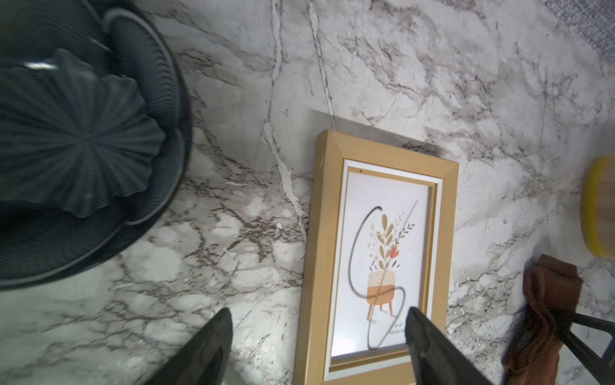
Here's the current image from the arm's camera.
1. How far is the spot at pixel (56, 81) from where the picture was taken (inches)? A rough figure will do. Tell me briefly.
That's 4 inches.
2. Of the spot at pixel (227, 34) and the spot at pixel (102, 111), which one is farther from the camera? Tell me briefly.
My answer is the spot at pixel (227, 34).
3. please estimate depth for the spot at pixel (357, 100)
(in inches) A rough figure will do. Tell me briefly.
It's 7 inches away.
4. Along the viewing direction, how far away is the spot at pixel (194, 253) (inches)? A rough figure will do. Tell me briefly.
Around 6 inches.
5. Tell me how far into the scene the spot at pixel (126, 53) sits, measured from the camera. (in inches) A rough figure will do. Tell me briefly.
It's roughly 4 inches from the lens.
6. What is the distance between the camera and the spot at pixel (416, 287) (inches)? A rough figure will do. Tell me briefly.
The spot at pixel (416, 287) sits about 9 inches away.
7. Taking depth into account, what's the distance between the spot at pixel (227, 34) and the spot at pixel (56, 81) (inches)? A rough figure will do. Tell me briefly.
Straight line: 4 inches.
